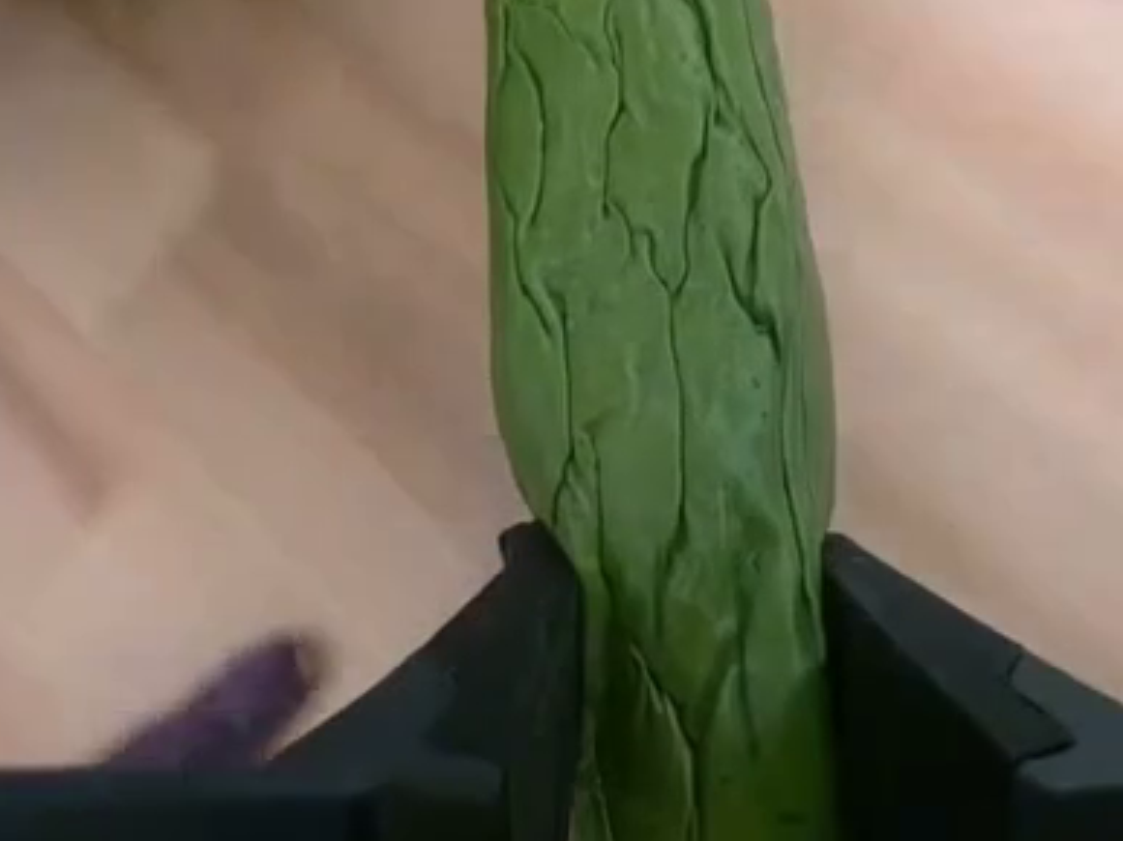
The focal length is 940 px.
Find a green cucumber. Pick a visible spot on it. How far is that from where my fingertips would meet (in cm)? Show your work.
Where the fingertips would meet: pixel (704, 567), depth ≈ 10.9 cm
Green cucumber: pixel (665, 375), depth ≈ 9.6 cm
Forward = object depth − fingertip depth = 9.6 − 10.9 = -1.3 cm
Right of the fingertips ≈ -0.5 cm
Down from the fingertips ≈ -2.2 cm
Straight-line distance = √(forward² + right² + down²) = √((-1.3)² + (-0.5)² + (-2.2)²) = 2.6 cm
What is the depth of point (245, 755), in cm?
15.4
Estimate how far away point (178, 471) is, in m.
0.177
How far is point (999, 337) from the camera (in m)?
0.157
